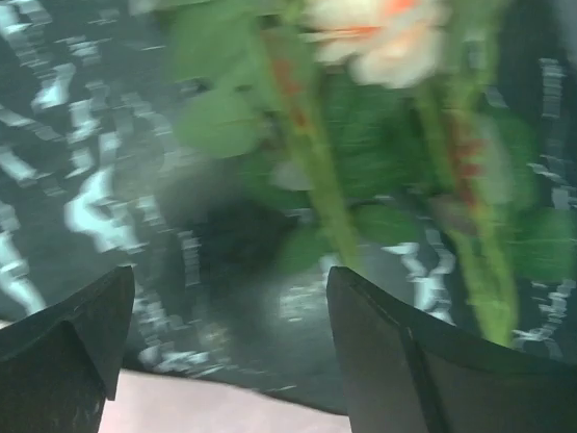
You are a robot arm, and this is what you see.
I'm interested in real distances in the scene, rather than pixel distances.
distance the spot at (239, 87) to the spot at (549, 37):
147 millimeters.
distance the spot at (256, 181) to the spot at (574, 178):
155 millimeters.
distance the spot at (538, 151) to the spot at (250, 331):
165 millimeters.
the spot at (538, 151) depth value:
231 millimeters.
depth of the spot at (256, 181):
211 millimeters.
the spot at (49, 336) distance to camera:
83 millimeters.
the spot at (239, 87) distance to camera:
200 millimeters.
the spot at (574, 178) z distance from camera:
235 millimeters.
